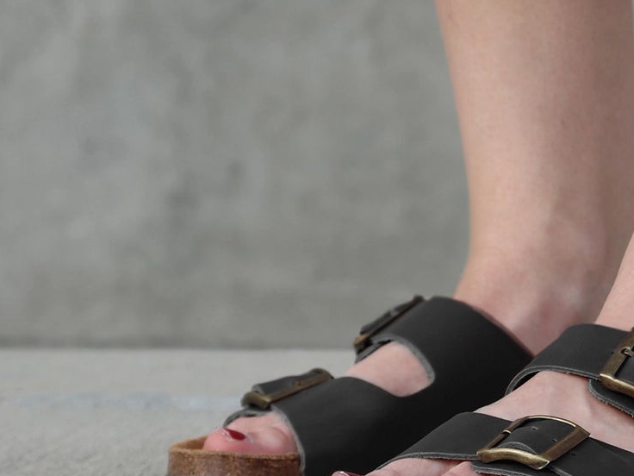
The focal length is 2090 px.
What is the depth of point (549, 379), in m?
0.96
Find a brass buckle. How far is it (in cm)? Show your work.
Pixel: (529, 455)
Endpoints: (475, 454), (590, 434)
Apparent size = √((590 - 475)² + (454 - 434)²) = 117 px
Physical size ≈ 5.1 cm
Distance = focal length · physical size / apparent size = 2090 · 5.1 / 117 = 91.1 cm
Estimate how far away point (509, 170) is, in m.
1.16
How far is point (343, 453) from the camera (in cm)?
104.1
